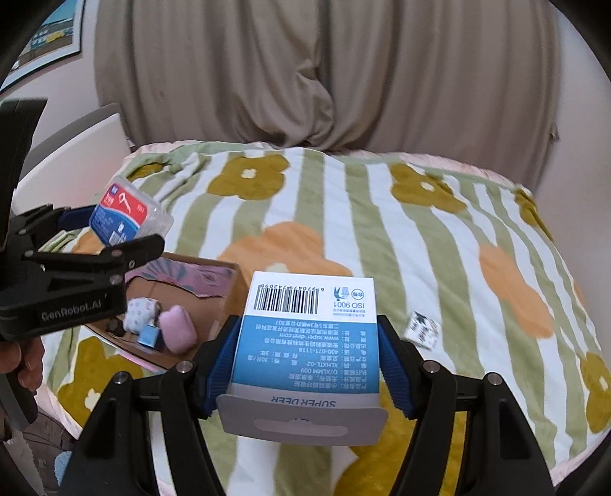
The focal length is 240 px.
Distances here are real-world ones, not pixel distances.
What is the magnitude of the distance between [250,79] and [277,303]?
889mm

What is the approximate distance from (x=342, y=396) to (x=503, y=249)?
60.4 centimetres

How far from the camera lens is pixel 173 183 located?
627mm

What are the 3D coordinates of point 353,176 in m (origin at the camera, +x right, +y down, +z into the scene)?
(0.148, -0.254, 0.672)

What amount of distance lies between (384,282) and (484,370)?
251mm

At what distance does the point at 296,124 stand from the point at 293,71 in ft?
0.69

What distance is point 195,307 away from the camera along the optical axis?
1.239 feet

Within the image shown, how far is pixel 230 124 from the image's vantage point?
2.724ft

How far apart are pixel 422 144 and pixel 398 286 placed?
76.3 cm

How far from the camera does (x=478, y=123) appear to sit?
65.4cm

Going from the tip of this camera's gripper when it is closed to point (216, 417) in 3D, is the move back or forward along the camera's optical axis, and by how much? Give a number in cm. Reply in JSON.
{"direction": "forward", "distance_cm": 13.1}

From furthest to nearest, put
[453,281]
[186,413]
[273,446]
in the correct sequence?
1. [453,281]
2. [273,446]
3. [186,413]

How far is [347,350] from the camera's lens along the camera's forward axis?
0.306ft

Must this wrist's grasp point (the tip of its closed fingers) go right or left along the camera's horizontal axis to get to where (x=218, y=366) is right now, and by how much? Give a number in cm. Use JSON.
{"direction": "left", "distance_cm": 3.3}

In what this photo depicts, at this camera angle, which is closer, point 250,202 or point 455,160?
point 250,202

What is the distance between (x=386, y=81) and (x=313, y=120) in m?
0.33

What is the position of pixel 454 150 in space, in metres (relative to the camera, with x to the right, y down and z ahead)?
(0.652, -0.475, 0.778)

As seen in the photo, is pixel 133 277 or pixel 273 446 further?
pixel 133 277

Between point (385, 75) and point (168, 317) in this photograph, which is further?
point (385, 75)

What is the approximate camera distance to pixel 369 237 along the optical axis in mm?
470

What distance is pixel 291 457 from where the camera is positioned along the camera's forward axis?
221 millimetres

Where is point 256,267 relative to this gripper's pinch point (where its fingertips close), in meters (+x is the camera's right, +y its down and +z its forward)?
(-0.091, -0.022, 0.300)

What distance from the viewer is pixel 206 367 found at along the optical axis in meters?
0.07

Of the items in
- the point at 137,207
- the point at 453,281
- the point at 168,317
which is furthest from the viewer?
the point at 453,281

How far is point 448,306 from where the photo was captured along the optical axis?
1.159ft

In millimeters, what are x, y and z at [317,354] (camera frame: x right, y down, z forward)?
(6, 40, 92)

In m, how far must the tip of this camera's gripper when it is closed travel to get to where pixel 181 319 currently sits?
0.29
